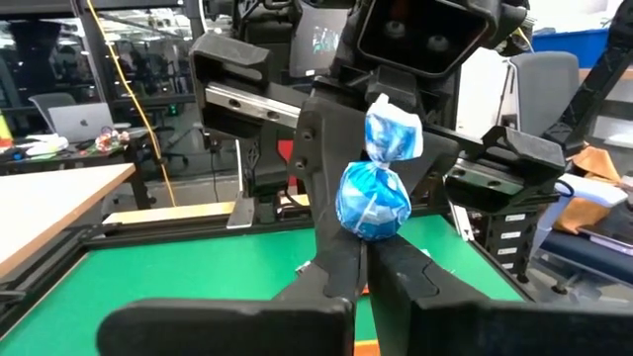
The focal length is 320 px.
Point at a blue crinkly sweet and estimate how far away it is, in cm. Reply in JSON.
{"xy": [372, 197], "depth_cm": 8.7}
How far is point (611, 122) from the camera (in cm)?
197.3
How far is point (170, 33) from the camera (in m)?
3.152
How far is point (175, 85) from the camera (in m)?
3.322
